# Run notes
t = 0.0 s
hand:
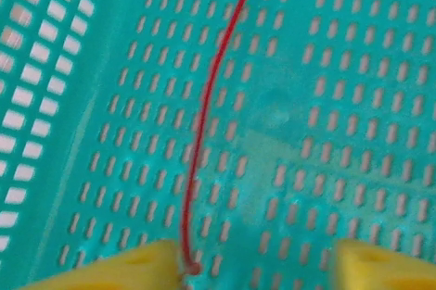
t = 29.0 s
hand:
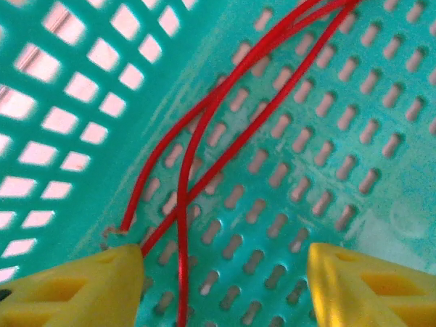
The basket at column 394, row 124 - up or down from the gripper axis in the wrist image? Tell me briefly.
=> Direction: up.
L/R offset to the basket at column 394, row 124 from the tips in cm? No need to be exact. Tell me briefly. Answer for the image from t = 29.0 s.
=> Something like 6cm to the right.
